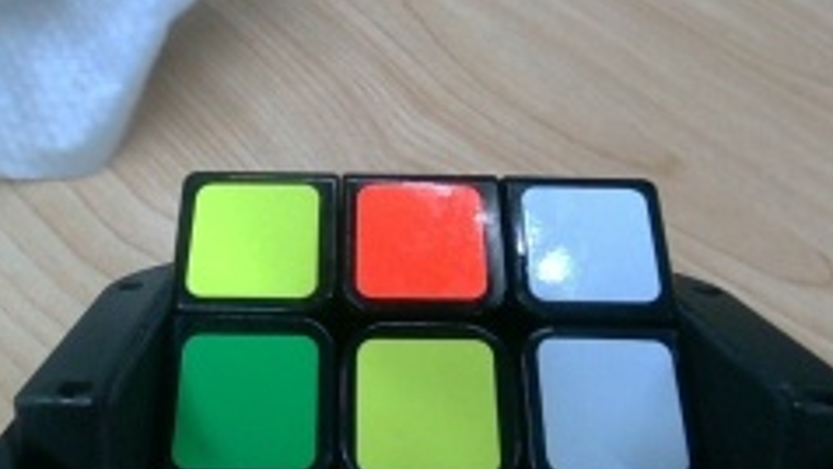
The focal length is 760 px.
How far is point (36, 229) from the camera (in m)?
0.162
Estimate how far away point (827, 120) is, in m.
0.192
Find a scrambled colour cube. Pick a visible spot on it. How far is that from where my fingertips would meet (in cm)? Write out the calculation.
Where the fingertips would meet: at (391, 330), depth: about 11.2 cm
Scrambled colour cube: at (428, 428), depth: about 7.0 cm
Forward = object depth - fingertip depth = 7.0 - 11.2 = -4.2 cm
Right of the fingertips: about 0.0 cm
Down from the fingertips: about 0.7 cm
Distance = sqrt(forward^2 + right^2 + down^2) = sqrt((-4.2)^2 + 0.0^2 + 0.7^2) = 4.3 cm
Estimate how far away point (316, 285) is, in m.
0.077
